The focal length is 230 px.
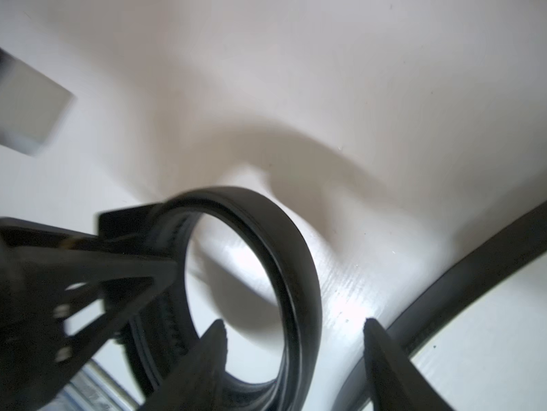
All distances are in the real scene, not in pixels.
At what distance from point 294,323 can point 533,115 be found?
0.164 metres

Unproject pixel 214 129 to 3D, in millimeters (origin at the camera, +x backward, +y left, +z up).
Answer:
(-181, 44, 55)

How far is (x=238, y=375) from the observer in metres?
0.208

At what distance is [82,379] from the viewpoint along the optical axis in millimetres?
286

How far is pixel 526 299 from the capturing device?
0.421 feet

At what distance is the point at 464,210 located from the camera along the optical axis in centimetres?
13.3

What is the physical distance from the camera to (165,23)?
7.25 inches

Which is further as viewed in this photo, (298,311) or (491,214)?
(491,214)

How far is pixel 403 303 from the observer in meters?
0.153

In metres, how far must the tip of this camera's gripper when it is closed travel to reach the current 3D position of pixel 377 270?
0.089

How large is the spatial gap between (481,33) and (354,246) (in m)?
0.136

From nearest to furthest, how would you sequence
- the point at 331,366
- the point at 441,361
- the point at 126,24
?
1. the point at 441,361
2. the point at 331,366
3. the point at 126,24

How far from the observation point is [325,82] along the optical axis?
14.9 cm

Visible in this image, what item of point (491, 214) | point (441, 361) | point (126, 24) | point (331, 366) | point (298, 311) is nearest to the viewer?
point (298, 311)

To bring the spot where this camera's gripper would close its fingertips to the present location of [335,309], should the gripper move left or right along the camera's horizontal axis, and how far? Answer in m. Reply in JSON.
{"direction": "right", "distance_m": 0.039}

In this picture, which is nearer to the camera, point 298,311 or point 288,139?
point 298,311

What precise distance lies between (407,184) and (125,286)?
184mm

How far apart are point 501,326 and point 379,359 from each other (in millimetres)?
126

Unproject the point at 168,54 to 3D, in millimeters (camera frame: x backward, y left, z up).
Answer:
(-187, 82, 111)

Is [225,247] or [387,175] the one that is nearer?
[387,175]

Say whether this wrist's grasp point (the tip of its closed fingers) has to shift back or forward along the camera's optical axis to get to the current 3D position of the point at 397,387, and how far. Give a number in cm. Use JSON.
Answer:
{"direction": "back", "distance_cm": 3.2}

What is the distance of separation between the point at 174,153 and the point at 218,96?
0.059 metres

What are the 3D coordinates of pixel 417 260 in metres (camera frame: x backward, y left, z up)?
(-0.146, -0.096, -0.034)

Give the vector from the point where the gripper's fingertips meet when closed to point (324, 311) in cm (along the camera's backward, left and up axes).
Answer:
(-7.7, -3.2, -2.5)

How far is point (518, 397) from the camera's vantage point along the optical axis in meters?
0.136

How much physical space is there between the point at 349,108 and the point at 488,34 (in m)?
0.081

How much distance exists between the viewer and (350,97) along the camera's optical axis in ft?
0.477
